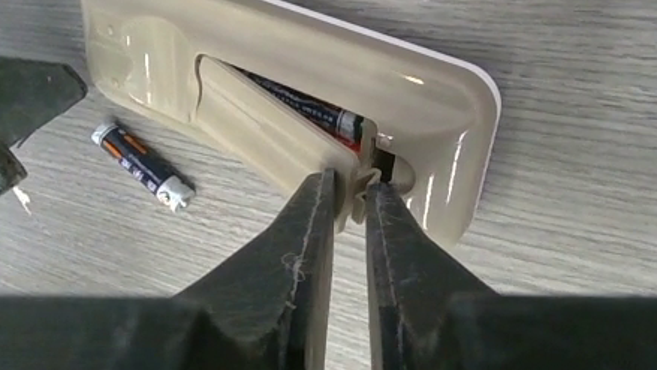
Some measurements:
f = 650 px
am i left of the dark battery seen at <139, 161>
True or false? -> false
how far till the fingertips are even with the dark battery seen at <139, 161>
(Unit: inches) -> 2.0
